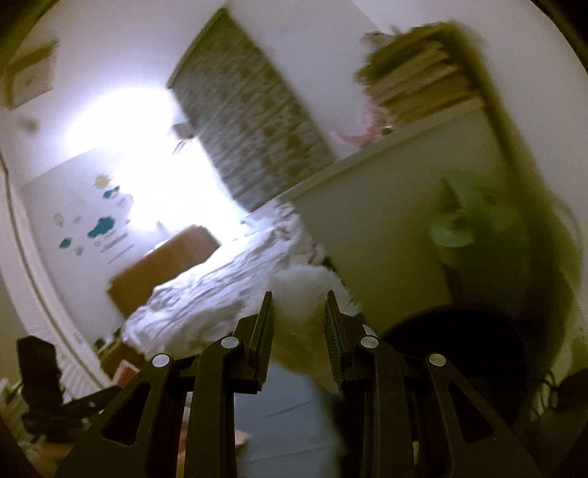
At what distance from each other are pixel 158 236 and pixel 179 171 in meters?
0.865

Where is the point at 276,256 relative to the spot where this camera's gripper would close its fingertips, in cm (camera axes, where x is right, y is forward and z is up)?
(-12.3, 122.4, -2.8)

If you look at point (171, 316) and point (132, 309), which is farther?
point (132, 309)

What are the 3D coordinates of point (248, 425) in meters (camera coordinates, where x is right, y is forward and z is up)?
(-0.065, 0.231, -0.243)

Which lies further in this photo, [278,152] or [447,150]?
[278,152]

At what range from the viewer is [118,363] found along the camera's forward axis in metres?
1.408

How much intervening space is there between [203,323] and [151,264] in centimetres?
208.9

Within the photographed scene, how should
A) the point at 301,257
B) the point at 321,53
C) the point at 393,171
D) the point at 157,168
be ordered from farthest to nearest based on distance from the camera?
the point at 157,168 > the point at 321,53 > the point at 301,257 > the point at 393,171

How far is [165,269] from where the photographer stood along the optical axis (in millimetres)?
2382

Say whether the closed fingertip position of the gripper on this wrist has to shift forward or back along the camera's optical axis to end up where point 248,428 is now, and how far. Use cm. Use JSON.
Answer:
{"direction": "forward", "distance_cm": 9.6}

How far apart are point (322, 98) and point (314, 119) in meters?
0.190

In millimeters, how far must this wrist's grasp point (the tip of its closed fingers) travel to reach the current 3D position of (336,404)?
175

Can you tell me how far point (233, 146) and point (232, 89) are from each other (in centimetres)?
59.8

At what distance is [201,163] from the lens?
7.885 ft

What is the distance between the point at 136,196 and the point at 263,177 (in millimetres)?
1767

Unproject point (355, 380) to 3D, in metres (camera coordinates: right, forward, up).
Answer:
(0.019, 0.062, -0.043)

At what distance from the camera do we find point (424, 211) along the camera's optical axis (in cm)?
47.0

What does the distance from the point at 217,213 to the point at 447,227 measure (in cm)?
273.0

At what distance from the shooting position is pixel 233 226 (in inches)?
105.99

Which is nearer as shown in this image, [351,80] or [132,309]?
[351,80]

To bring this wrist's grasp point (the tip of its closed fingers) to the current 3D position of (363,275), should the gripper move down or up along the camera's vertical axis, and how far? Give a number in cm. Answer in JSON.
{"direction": "down", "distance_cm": 5.2}

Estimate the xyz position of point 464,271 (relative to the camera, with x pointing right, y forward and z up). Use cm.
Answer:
(26.8, 29.0, -4.2)

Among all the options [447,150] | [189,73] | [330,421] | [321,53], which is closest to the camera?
[330,421]

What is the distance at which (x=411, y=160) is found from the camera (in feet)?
1.408

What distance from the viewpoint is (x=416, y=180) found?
0.447 m

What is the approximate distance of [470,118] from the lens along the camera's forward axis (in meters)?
0.313

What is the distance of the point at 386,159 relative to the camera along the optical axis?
45.6 cm
